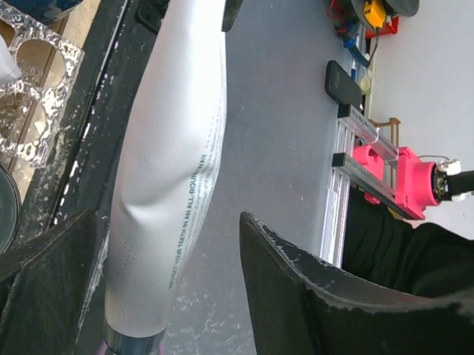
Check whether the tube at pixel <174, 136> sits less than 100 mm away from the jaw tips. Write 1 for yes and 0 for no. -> 1
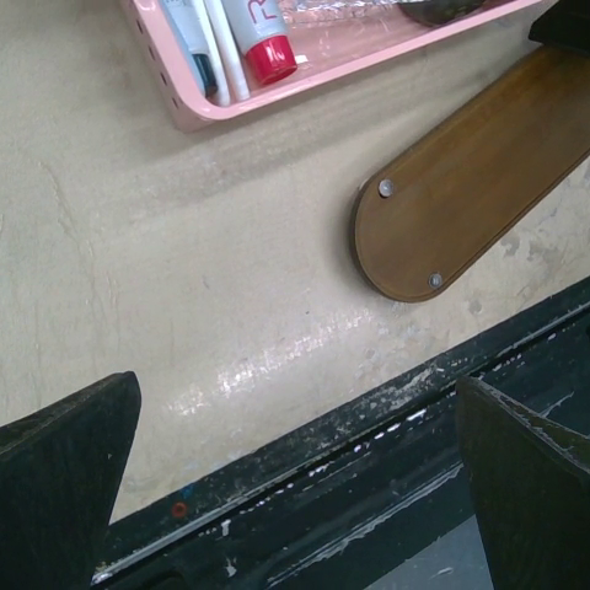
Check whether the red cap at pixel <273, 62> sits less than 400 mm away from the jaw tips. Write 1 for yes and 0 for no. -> 1
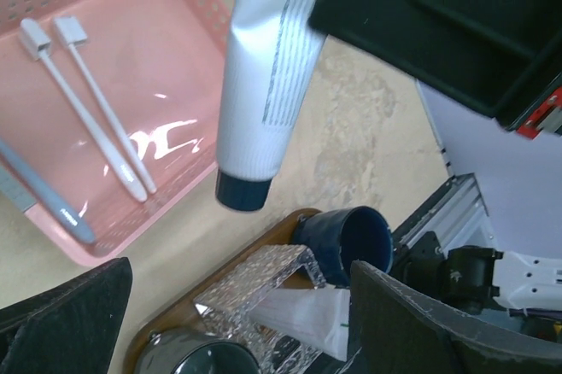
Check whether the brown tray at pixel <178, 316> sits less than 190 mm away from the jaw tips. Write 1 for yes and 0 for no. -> 0
